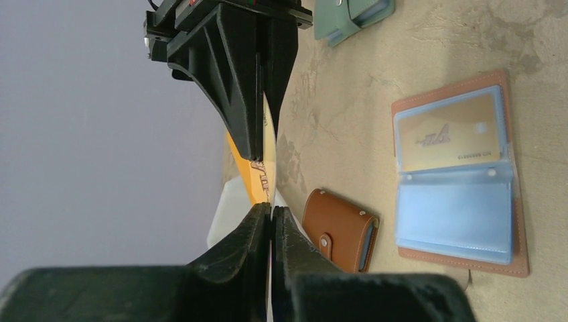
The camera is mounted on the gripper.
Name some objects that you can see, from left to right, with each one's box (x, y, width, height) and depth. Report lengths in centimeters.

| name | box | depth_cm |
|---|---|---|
| gold plastic card | [226, 95, 50, 111] | 16.8 |
| brown leather wallet | [302, 189, 77, 83] | 33.6 |
| open brown card holder | [391, 70, 138, 207] | 21.4 |
| gold plastic card | [396, 94, 104, 78] | 24.2 |

